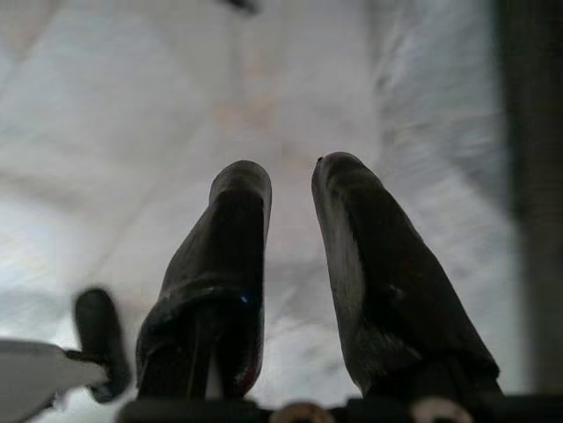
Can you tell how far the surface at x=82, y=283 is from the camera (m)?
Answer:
0.642
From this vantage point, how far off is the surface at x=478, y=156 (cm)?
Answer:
81.0
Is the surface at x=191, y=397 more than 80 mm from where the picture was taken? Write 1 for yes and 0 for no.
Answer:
0
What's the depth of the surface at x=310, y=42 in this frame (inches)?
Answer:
28.7
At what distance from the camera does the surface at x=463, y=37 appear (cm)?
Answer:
82.8
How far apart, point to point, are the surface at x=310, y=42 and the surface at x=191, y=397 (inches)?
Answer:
30.1
